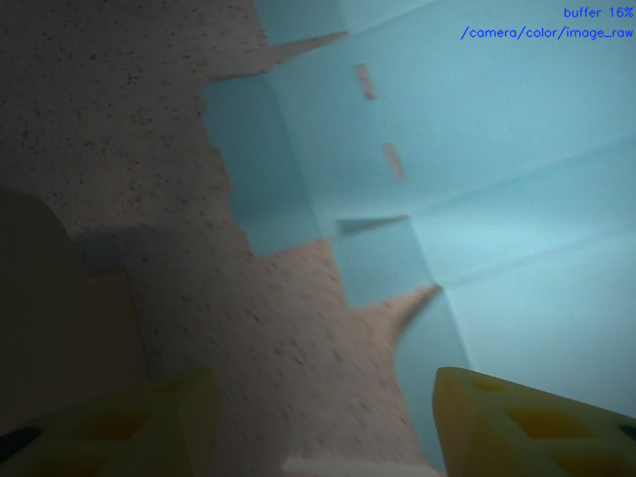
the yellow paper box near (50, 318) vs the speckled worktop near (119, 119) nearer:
yellow paper box
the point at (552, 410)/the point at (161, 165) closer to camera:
point at (552, 410)
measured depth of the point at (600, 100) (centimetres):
18.7
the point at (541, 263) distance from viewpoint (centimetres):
18.8
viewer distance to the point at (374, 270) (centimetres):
19.0
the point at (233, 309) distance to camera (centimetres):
21.3
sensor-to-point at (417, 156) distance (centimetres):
19.9
